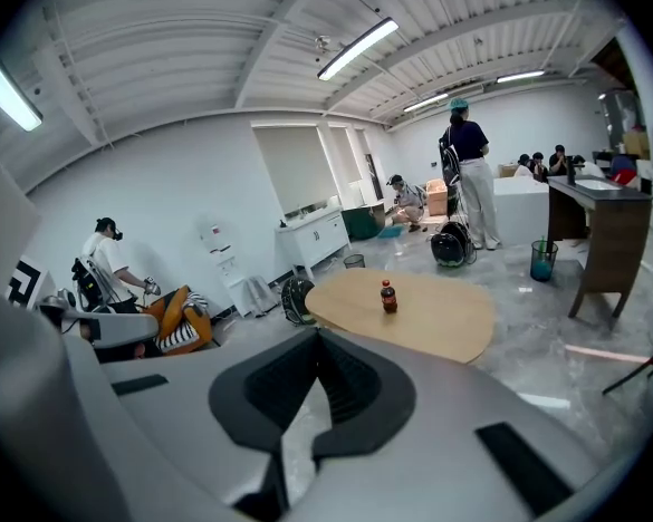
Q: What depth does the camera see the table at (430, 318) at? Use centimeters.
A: 62.5 cm
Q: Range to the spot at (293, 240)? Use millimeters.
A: 2284 mm
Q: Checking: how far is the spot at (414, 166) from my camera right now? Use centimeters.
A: 462.9 cm
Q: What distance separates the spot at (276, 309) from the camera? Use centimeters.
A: 195.8 cm
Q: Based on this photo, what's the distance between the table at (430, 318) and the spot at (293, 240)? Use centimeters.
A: 195.3 cm
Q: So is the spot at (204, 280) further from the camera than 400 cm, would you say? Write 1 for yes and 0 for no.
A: 0
